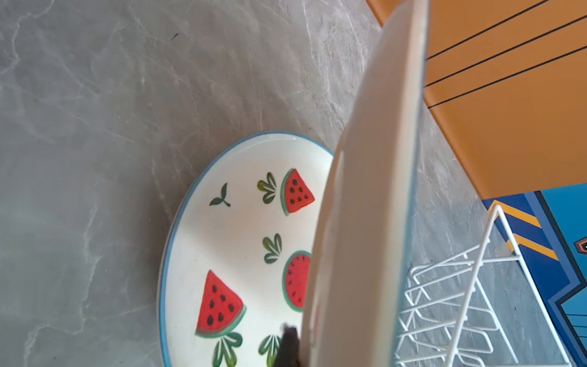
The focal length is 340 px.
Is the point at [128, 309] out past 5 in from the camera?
Yes
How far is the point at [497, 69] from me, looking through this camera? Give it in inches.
18.0 in
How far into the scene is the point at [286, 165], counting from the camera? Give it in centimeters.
27.3 cm
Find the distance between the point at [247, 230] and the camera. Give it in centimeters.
24.0 cm
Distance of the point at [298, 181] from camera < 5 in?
No
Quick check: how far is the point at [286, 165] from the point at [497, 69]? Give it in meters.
0.375 m
